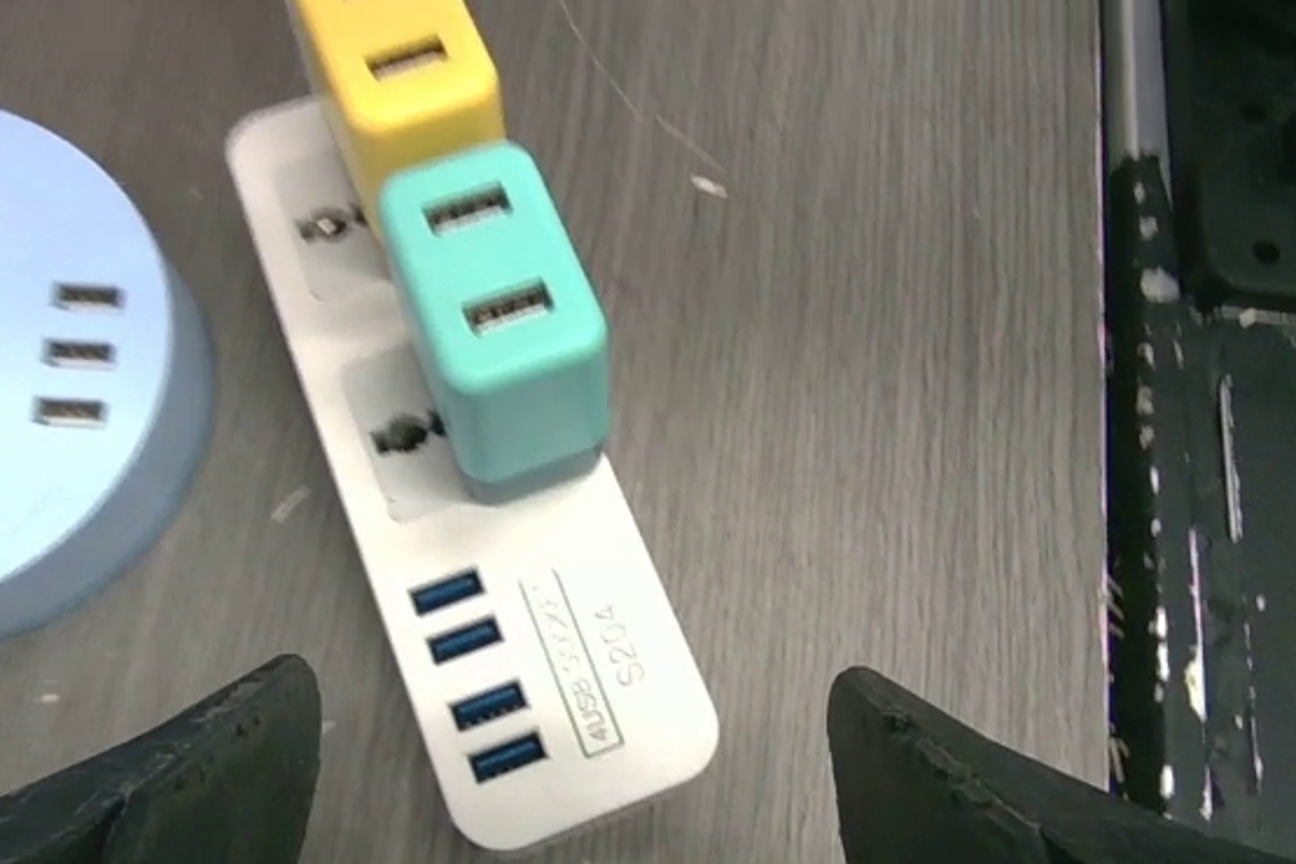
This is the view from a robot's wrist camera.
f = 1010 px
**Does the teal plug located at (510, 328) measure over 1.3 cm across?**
Yes

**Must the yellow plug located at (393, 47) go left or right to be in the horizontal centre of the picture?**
Right

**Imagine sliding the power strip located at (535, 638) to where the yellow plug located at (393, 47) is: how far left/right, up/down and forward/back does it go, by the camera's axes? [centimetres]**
Left by 2.1 cm, up by 9.4 cm, back by 2.0 cm

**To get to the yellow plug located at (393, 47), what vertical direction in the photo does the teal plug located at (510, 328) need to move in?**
Up

